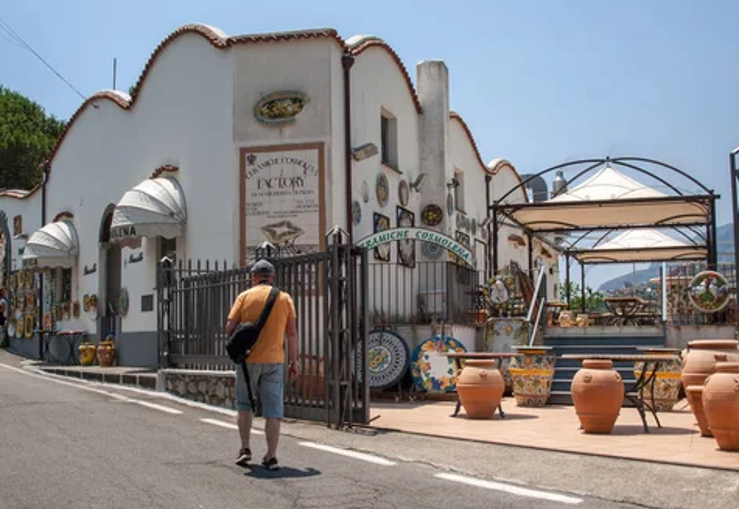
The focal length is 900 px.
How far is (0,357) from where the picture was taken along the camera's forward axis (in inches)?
885

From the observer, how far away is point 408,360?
14.6 m

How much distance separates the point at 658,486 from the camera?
22.5ft

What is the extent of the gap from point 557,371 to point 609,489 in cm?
777

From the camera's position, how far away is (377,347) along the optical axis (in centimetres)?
1470

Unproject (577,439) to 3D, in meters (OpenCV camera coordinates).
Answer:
(2.18, 1.94, 9.41)

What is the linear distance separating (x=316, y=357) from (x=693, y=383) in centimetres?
421

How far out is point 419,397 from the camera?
14.4 m

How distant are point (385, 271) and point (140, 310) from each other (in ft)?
16.6

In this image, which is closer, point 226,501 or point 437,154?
point 226,501

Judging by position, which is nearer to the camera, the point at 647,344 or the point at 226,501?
the point at 226,501

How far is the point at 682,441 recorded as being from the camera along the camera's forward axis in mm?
9252

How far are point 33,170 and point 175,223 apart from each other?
73.9 ft

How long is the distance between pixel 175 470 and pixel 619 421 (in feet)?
20.5

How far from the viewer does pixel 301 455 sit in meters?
8.04

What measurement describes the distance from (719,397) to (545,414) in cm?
434

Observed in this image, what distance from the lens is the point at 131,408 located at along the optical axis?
1092 centimetres

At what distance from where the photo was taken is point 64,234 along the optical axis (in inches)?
820

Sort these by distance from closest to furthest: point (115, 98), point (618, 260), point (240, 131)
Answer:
point (240, 131), point (115, 98), point (618, 260)

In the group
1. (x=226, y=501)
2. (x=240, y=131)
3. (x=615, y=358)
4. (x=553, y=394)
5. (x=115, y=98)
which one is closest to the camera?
(x=226, y=501)

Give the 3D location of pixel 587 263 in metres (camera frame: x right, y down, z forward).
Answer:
(7.85, 0.34, 32.37)

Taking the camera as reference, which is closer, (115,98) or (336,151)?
(336,151)

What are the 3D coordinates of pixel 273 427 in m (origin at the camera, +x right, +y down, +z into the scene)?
(-0.78, 1.41, 7.36)
